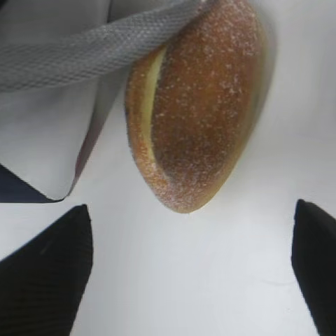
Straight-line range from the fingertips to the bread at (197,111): 6 cm.
